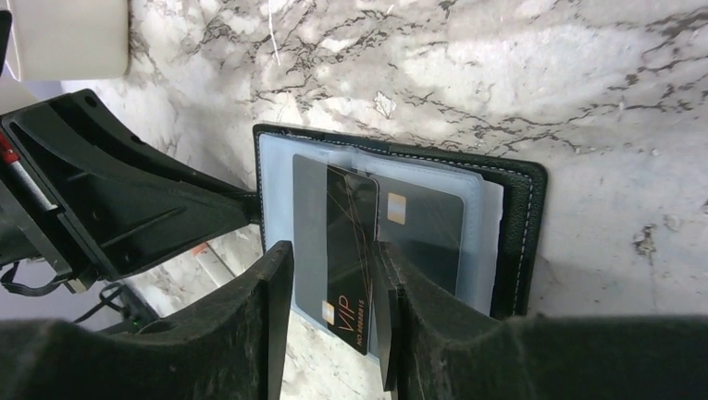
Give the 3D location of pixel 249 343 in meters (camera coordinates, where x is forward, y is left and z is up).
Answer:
(0.082, 0.021, -0.029)

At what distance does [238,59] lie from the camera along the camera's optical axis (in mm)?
229

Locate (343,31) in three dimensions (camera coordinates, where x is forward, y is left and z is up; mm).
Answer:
(168, 4, 71)

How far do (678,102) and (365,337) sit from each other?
14.3 centimetres

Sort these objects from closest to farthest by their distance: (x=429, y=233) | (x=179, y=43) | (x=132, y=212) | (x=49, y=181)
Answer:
(x=429, y=233) → (x=49, y=181) → (x=132, y=212) → (x=179, y=43)

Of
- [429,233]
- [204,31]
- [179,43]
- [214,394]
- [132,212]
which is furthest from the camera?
[179,43]

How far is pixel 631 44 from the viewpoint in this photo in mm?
101

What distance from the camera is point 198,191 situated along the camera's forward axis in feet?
0.738

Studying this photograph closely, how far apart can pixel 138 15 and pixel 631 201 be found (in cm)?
35.8

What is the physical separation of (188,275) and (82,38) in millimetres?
214

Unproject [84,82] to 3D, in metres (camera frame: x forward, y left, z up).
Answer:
(0.479, 0.326, 0.142)

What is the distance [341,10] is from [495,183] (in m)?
0.097

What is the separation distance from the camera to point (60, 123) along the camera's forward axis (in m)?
0.204

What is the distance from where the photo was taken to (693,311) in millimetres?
104

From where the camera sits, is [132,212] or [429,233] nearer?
[429,233]

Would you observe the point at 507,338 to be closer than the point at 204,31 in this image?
Yes

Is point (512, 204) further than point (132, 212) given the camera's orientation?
No

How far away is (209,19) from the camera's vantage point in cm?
24.2

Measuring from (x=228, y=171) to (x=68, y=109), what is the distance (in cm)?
9.4

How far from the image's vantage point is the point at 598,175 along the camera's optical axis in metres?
0.113

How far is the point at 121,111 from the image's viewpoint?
40.0 centimetres

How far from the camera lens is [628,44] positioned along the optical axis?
10.1 cm

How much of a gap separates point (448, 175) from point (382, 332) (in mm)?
55
